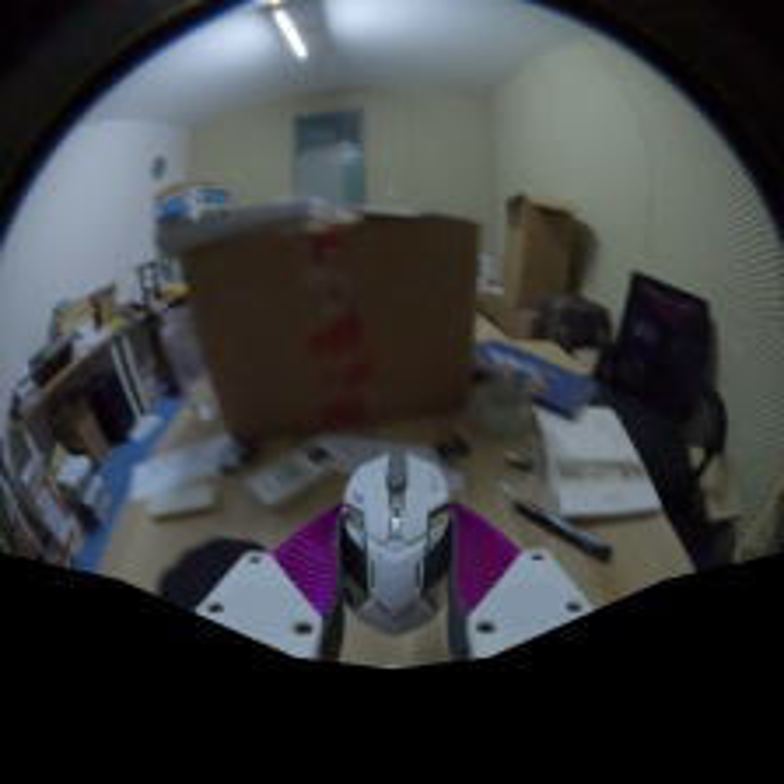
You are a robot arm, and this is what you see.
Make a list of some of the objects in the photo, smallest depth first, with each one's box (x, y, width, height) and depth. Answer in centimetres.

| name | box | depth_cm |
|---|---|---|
| black cloth | [158, 539, 108, 70] | 25.6 |
| black pen | [500, 483, 112, 77] | 25.8 |
| white remote control | [147, 483, 73, 35] | 33.7 |
| white book | [536, 406, 126, 112] | 35.5 |
| white remote control | [248, 441, 88, 67] | 38.2 |
| large brown cardboard box | [158, 206, 322, 235] | 38.7 |
| clear glass jar | [472, 378, 64, 66] | 44.2 |
| large brown cardboard box | [504, 196, 74, 116] | 163.4 |
| large brown cardboard box | [476, 294, 63, 46] | 200.7 |

